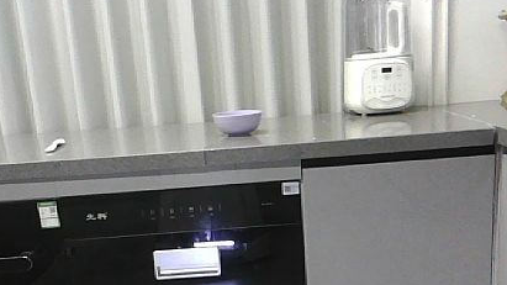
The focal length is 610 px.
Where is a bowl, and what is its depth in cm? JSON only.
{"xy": [239, 122], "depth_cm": 157.3}
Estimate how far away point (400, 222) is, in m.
1.48
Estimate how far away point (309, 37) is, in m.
1.95
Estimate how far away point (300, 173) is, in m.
1.45
